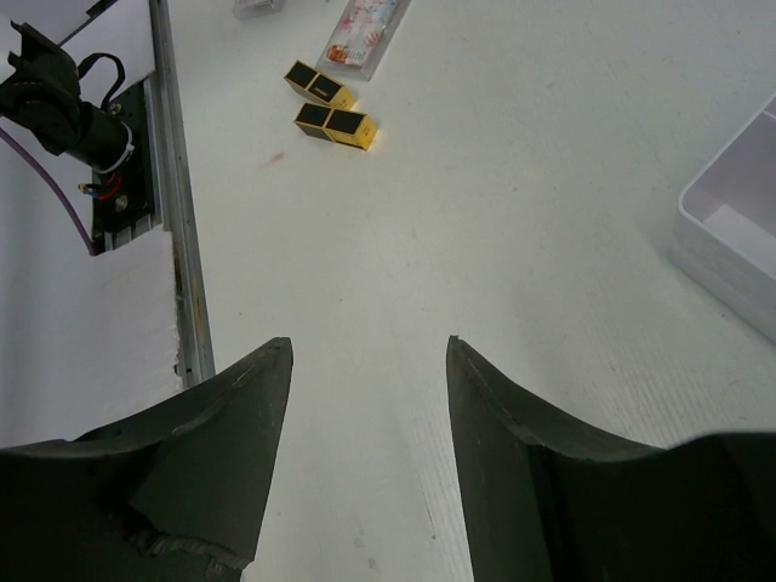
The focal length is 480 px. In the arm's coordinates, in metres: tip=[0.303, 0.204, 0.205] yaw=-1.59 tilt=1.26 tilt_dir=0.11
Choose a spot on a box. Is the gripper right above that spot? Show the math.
Box: pixel (308, 81)
Going straight down, the gripper lands at: (488, 414)
Offset right in the picture ≈ -0.141 m
Offset up in the picture ≈ 0.305 m
Picture right, in the arm's axes = (cos(yaw), sin(yaw)) = (cos(-1.59), sin(-1.59)) = (-0.019, -1.000)
Picture up, in the arm's axes = (-sin(yaw), cos(yaw)) = (1.000, -0.019)
Move = offset right × picture right + offset up × picture up = -0.141 × (-0.019, -1.000) + 0.305 × (1.000, -0.019) = (0.308, 0.135) m
Goal = tip + move = (0.303, 0.204) + (0.308, 0.135) = (0.611, 0.339) m
Distance to move = √(0.308² + 0.135²) = 0.336 m
Lined up (within 0.02 m)? 0.336 ≥ 0.02, so no
